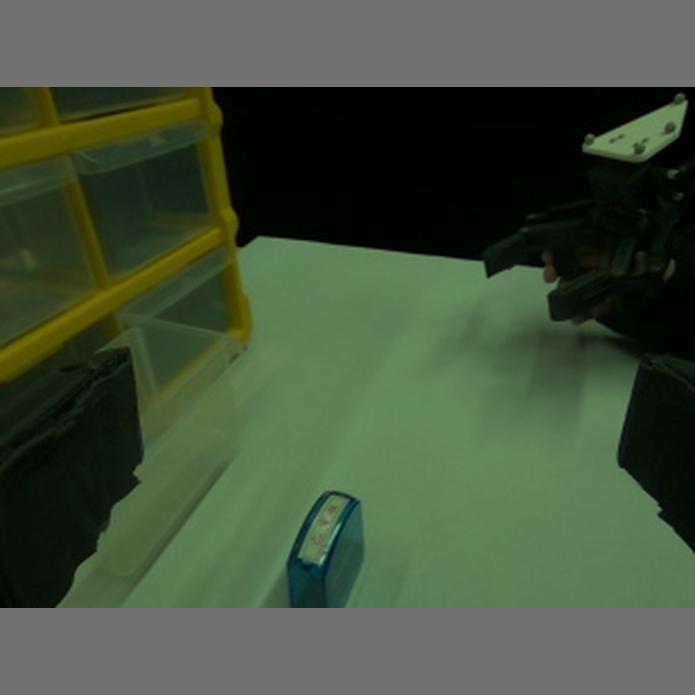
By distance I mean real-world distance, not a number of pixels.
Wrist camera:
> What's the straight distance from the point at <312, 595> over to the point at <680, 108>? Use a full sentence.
The point at <312, 595> and the point at <680, 108> sit about 0.41 m from each other.
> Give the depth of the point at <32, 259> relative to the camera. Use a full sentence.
The point at <32, 259> lies at roughly 0.26 m from the camera.
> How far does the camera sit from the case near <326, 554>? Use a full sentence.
The z-distance from the camera to the case near <326, 554> is 0.22 m.
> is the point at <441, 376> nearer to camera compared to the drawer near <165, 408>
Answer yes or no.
no
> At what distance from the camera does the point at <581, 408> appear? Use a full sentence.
The point at <581, 408> is at a depth of 0.38 m.
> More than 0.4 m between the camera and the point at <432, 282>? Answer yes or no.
yes
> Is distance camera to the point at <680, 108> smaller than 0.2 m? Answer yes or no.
no
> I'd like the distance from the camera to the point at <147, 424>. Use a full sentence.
The scene depth at the point at <147, 424> is 0.22 m.
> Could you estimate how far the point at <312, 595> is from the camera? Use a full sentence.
The point at <312, 595> is at a depth of 0.22 m.
